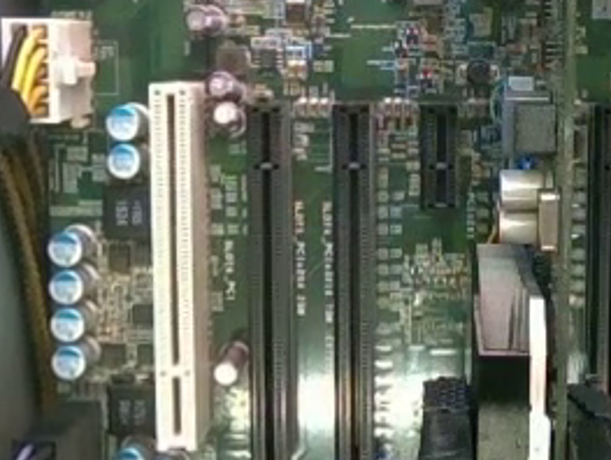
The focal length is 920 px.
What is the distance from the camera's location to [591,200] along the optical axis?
0.21 metres

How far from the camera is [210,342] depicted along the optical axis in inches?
9.17

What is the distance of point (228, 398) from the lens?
235mm

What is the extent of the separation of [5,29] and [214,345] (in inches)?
3.43

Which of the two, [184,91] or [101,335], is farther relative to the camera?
[101,335]

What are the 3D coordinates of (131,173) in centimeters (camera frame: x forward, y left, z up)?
(22.6, 4.0, 1.4)

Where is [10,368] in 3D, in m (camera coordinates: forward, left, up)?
(0.237, 0.068, -0.032)

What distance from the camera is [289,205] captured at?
227 millimetres

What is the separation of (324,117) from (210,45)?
1.26 inches

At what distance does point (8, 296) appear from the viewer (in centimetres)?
23.4

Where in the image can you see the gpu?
[514,345]

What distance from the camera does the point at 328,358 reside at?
0.23 m

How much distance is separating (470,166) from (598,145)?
31mm

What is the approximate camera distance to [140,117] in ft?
0.73

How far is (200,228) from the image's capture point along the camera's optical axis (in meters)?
0.23
